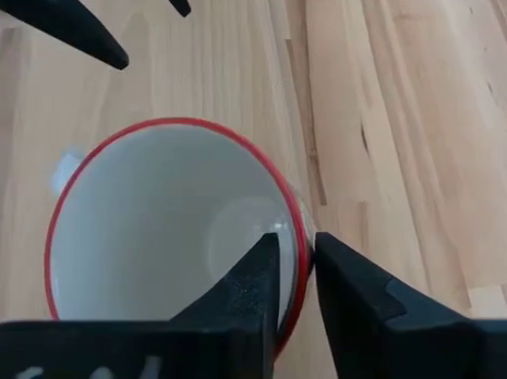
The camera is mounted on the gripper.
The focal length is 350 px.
Using the gripper's own axes, the move from the fingertips to the red-rimmed white mug at (x=176, y=194) is 0.044 m to the left, 0.005 m up and 0.028 m forward.
